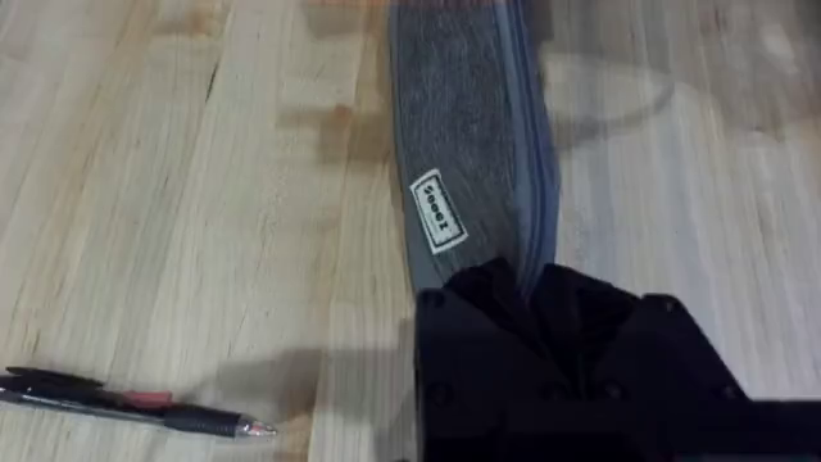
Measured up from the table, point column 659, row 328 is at 0.158 m.
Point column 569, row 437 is 0.177 m above the table.
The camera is 0.251 m above the table.
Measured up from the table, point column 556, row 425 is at 0.177 m.
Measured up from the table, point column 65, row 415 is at 0.000 m.
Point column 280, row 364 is 0.000 m above the table.
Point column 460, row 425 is 0.166 m above the table.
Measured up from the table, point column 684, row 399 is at 0.171 m.
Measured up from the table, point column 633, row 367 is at 0.165 m.
